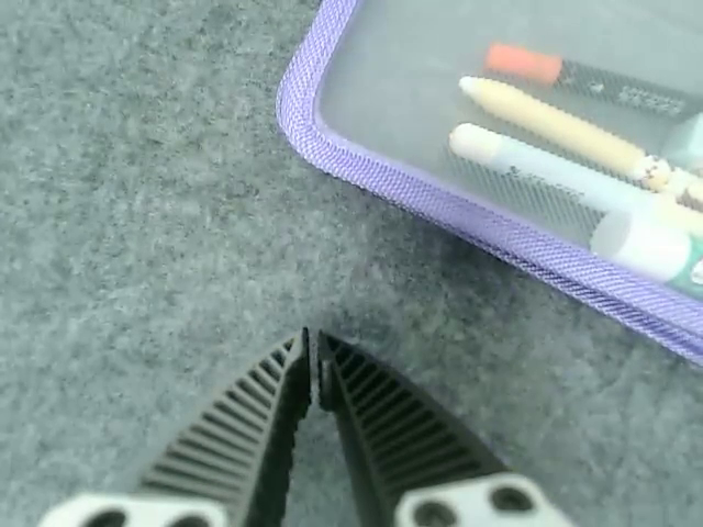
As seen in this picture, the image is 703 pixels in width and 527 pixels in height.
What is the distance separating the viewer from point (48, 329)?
140 millimetres

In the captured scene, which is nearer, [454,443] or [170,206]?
[454,443]

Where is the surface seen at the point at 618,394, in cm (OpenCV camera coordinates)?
(8.9, 4.3, 16.4)

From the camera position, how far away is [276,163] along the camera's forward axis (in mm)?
163

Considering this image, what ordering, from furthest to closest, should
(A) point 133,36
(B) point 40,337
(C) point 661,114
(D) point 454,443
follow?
(C) point 661,114
(A) point 133,36
(B) point 40,337
(D) point 454,443

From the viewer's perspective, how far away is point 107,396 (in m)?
0.139

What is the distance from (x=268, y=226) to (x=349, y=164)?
0.108ft

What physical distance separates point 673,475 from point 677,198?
3.65 inches

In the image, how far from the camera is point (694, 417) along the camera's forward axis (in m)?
0.166

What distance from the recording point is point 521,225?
15.4 centimetres

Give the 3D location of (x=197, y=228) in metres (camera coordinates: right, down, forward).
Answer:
(-0.047, -0.011, 0.153)

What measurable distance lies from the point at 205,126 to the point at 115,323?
0.068m

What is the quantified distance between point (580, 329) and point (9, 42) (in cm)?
20.8

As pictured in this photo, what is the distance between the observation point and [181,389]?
142 mm

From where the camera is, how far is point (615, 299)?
15.9 centimetres

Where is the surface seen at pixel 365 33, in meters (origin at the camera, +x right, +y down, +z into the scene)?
(0.006, -0.083, 0.180)

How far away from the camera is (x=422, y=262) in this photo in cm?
16.3

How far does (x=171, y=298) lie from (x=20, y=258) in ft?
0.143

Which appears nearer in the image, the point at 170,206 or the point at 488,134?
the point at 170,206

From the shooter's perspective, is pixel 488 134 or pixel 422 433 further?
pixel 488 134

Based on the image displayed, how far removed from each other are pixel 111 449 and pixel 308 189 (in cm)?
9.5

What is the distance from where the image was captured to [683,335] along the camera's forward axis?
0.161 meters

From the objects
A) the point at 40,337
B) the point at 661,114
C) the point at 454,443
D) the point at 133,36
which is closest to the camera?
the point at 454,443
